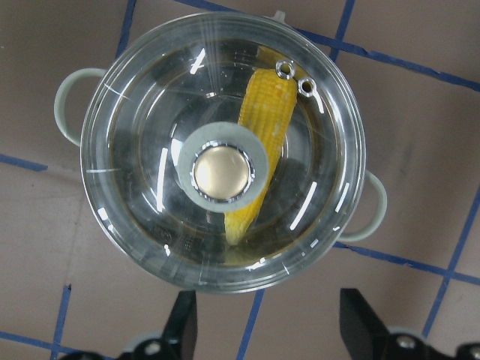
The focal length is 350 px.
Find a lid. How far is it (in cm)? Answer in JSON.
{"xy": [134, 142], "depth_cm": 33.8}
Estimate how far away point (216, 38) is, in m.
0.292
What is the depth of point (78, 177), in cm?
43.2
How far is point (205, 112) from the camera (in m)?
0.396
